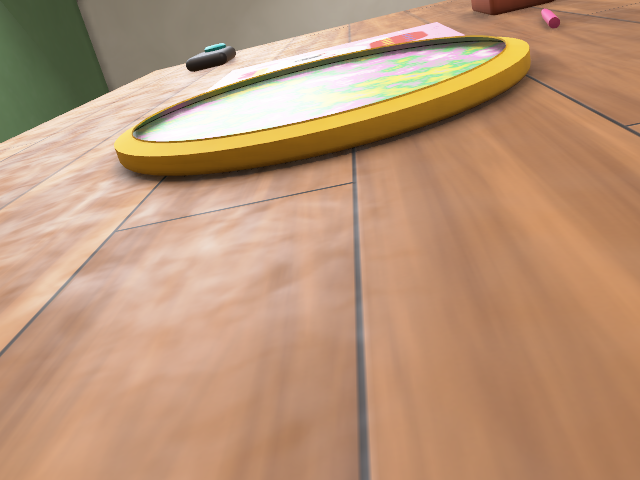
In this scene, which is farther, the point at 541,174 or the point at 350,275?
the point at 541,174

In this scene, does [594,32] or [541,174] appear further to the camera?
[594,32]

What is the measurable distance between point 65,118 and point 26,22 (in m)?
1.641

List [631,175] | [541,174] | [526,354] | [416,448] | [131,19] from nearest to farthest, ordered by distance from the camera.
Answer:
[416,448] < [526,354] < [631,175] < [541,174] < [131,19]

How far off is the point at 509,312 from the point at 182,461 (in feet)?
0.328

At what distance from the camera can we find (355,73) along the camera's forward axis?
594mm

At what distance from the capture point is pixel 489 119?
0.372m

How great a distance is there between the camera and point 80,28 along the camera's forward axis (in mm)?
2732

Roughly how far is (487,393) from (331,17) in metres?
2.793

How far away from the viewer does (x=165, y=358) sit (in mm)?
195

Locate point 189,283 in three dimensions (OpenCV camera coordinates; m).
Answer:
(-0.055, 0.018, 0.246)

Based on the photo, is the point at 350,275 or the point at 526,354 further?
the point at 350,275

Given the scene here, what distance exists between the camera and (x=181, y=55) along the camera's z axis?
2824mm

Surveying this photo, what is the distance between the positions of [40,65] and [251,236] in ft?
7.933

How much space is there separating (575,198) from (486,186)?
4.3cm

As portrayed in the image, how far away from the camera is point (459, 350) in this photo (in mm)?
163

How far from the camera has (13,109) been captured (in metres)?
2.103

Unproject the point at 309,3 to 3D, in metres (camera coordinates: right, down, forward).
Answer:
(-0.048, -1.085, 2.706)

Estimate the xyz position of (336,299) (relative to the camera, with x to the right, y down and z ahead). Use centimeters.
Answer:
(0.6, 2.1, 20.5)

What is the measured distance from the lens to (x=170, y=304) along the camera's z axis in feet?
0.762

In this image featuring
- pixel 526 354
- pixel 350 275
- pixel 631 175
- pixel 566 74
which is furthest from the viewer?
pixel 566 74

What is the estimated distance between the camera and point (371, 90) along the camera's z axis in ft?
1.595

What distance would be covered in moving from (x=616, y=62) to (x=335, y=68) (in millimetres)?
312
